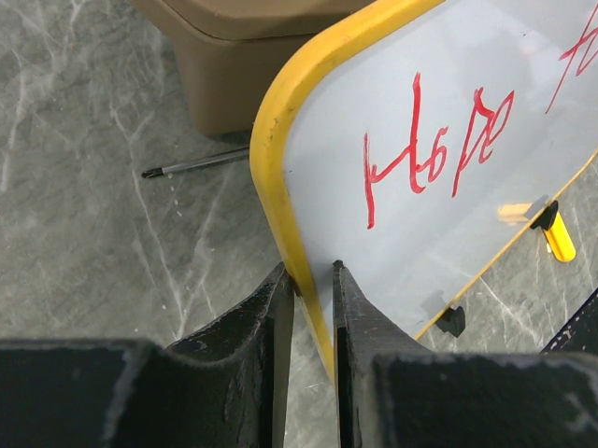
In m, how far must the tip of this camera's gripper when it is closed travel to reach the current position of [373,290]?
0.045

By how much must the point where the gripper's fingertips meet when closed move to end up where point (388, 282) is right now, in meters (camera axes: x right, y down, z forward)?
(0.036, 0.009, 0.039)

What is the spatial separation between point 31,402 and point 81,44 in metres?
0.332

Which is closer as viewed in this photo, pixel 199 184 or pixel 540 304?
pixel 199 184

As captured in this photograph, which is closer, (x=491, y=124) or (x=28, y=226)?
(x=491, y=124)

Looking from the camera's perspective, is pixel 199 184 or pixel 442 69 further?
pixel 199 184

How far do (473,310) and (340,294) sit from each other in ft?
0.988

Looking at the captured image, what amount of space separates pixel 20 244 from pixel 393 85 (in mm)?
272

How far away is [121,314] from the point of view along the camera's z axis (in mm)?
285

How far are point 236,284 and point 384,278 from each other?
0.153 m

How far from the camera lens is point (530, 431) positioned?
28mm

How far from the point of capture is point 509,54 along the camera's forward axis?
0.132m

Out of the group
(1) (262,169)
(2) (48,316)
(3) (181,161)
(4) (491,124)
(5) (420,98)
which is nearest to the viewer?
(1) (262,169)

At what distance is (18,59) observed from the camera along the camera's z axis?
28.9 cm

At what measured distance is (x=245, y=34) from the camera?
152 millimetres

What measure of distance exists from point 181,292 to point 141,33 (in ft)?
0.648

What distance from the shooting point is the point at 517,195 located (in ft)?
0.832

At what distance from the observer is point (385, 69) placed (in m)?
0.097

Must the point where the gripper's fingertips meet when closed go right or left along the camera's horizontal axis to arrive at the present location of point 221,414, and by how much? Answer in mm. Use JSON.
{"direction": "left", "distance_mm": 16}

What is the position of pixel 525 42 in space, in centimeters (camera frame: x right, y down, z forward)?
(7.9, -6.4, 13.4)

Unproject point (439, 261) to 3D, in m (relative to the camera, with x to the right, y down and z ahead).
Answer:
(0.081, 0.022, 0.224)

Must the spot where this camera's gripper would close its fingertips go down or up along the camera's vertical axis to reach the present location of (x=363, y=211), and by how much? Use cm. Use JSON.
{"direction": "up", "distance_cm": 2.3}

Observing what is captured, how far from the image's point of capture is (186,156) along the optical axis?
31.0 cm

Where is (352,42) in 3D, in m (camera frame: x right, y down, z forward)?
(0.012, -0.038, 0.085)

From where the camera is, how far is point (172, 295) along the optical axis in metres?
0.295

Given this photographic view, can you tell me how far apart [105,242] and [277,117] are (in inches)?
9.56

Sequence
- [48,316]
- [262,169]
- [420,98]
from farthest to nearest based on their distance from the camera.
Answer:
[48,316] > [420,98] > [262,169]
